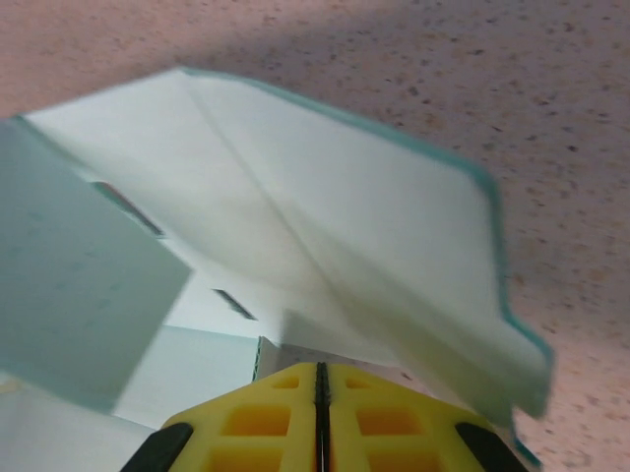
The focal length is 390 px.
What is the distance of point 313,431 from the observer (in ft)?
0.20

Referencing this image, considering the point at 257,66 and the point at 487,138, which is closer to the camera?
the point at 487,138

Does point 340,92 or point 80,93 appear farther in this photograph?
point 80,93

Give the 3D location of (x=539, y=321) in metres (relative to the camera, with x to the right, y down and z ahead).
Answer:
(0.080, 0.029, 0.138)

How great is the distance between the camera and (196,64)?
0.22 meters

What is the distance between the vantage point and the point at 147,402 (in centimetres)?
15.7

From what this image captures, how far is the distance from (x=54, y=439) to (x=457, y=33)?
0.25 meters

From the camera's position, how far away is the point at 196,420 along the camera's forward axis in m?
0.06

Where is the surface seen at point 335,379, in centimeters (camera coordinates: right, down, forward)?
(0.4, 2.9, 7.9)

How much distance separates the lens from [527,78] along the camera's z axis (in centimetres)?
14.4

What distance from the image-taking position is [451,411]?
0.216 feet

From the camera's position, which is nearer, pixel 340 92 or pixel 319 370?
pixel 319 370

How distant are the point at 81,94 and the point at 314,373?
285mm

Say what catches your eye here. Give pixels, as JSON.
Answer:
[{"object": "paper box", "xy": [325, 216]}]

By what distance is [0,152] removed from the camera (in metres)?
0.07

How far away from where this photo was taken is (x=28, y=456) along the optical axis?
0.17m

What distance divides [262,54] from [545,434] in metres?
0.21

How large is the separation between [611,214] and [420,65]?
93 mm
